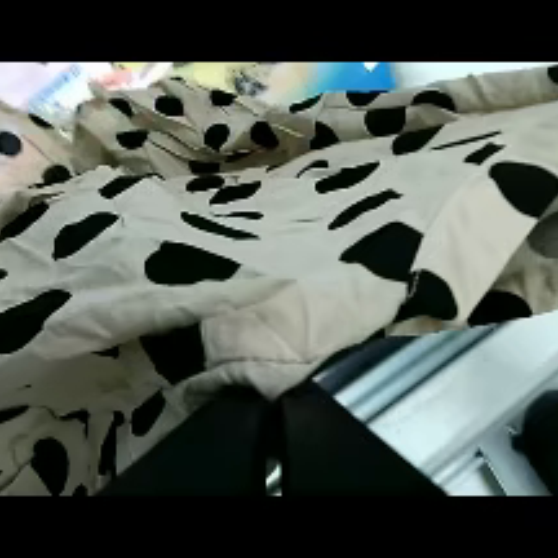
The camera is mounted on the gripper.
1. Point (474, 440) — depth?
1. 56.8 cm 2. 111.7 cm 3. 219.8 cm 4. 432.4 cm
1
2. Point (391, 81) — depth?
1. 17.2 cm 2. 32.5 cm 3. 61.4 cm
3
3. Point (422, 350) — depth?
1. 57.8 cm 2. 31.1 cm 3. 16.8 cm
1
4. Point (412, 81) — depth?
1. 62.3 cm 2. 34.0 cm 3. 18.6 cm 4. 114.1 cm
1
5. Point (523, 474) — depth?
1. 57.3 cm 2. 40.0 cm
1
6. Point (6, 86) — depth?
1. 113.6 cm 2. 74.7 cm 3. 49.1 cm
3
